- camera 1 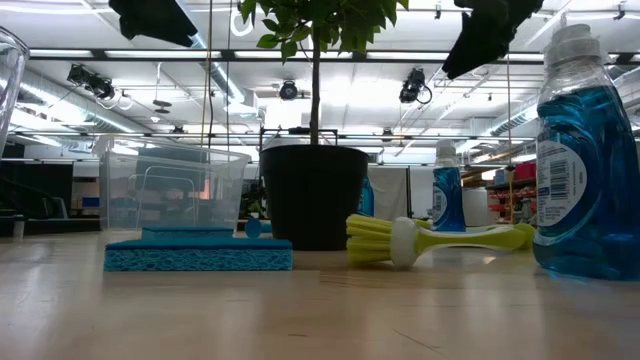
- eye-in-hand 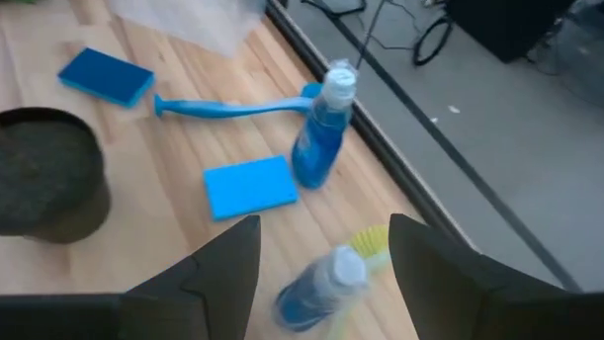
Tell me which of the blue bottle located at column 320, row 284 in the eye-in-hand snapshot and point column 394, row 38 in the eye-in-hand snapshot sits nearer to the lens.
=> The blue bottle located at column 320, row 284 in the eye-in-hand snapshot.
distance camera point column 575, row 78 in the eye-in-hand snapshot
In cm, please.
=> 215.4 cm.
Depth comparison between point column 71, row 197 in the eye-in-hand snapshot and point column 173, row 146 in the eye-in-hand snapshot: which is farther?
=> Point column 173, row 146 in the eye-in-hand snapshot.
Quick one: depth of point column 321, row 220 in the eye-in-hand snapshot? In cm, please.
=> 39.5 cm.
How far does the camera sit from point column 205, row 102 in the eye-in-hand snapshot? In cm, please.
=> 42.6 cm.
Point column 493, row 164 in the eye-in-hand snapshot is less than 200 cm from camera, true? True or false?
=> True.
